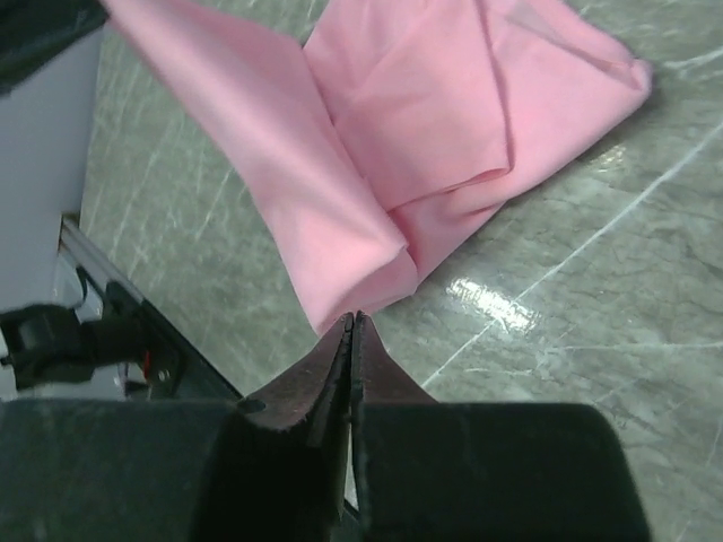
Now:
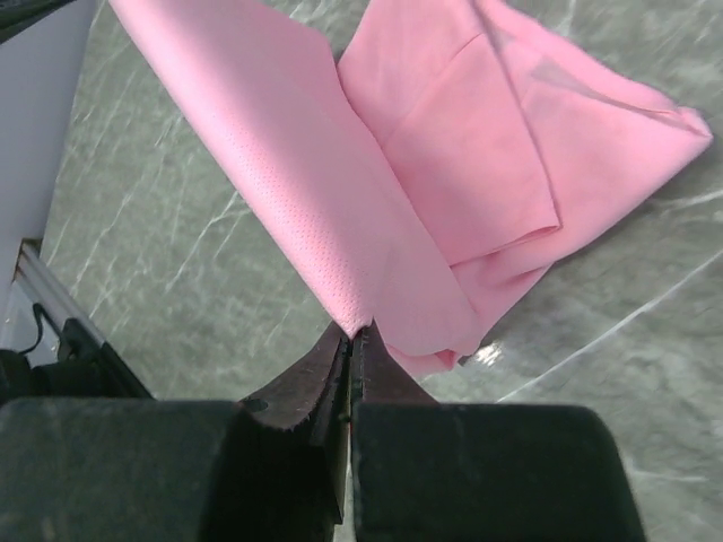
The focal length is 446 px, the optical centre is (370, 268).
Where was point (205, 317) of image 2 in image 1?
[233, 259]
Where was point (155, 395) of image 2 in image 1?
[191, 342]
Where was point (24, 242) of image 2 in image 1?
[64, 216]
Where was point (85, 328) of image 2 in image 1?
[125, 288]
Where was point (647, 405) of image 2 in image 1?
[672, 276]
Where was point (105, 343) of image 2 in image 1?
[144, 300]
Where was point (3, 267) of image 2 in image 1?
[48, 241]
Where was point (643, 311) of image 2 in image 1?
[663, 180]
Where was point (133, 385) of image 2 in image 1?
[172, 335]
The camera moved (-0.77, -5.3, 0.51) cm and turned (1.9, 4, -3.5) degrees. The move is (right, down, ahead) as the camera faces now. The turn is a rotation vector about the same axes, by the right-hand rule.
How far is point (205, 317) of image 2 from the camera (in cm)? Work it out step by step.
In image 1: (233, 259)
Lens distortion: small
Without the rotation = (233, 259) rotated by (-1.9, -4, 3.5) degrees = (199, 264)
Shift in y = 264 - 317 = -53 px
Pixels from centre = 264 - 268 = -4 px
Depth = (focal length · move down - pixels from centre · move ahead) / shift = (446 · (-5.3) - (-4) · 0.51) / (-53) = (-2363.8 - (-2.04)) / (-53) = -2361.76 / (-53) = 44.6 cm
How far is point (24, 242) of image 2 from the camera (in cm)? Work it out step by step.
In image 1: (64, 216)
Lens distortion: small
Without the rotation = (64, 216) rotated by (-1.9, -4, 3.5) degrees = (21, 208)
Shift in y = 208 - 242 = -34 px
Pixels from centre = 208 - 268 = -60 px
Depth = (focal length · move down - pixels from centre · move ahead) / shift = (446 · (-5.3) - (-60) · 0.51) / (-34) = (-2363.8 - (-30.6)) / (-34) = -2333.2 / (-34) = 68.6 cm
